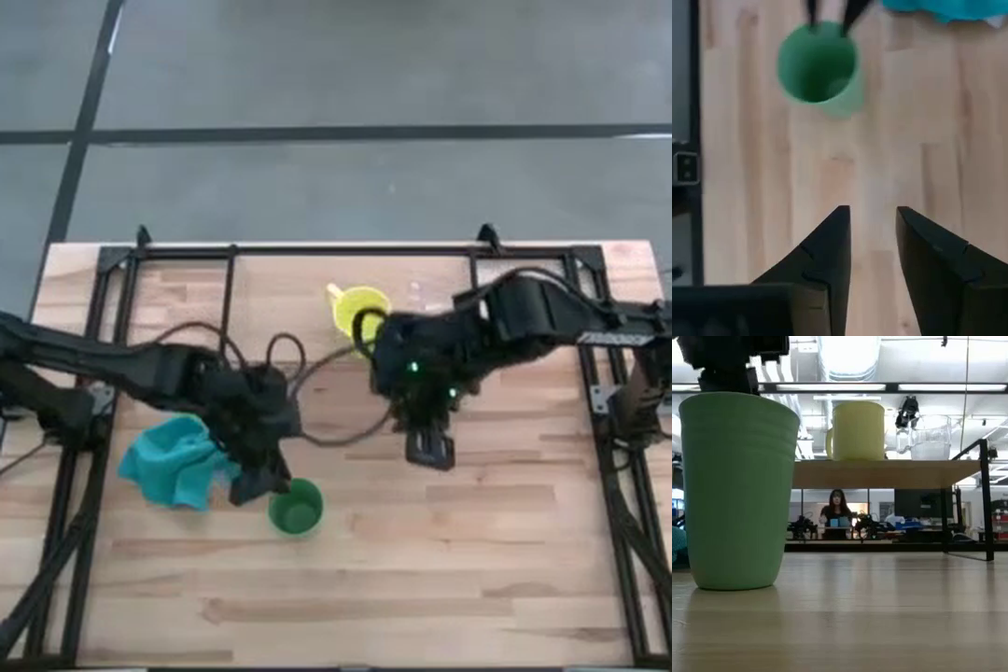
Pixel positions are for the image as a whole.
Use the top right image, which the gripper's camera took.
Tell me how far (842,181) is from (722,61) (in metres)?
0.26

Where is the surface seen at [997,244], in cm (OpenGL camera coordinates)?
(19.3, -9.3, -36.5)

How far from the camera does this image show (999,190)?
368 mm

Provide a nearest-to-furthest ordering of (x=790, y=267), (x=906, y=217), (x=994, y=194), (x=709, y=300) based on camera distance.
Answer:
(x=709, y=300)
(x=790, y=267)
(x=906, y=217)
(x=994, y=194)

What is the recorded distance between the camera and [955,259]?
0.07 meters

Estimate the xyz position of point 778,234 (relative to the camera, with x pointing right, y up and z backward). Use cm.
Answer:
(-8.5, -9.3, -42.8)

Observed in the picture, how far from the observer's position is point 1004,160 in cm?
36.8

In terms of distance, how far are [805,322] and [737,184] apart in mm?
433

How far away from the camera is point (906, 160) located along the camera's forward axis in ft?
1.30

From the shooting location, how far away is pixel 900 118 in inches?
15.75

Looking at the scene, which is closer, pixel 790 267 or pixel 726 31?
pixel 790 267

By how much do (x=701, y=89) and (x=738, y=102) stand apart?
2.65 inches

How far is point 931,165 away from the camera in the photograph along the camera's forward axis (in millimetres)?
388

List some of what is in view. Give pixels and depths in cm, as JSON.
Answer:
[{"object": "green cup", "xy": [818, 68], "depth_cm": 38.0}]

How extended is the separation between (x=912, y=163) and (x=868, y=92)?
11.3cm

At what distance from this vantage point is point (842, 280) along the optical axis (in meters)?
0.07

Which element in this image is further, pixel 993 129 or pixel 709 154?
pixel 709 154

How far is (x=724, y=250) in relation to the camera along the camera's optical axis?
0.44 meters
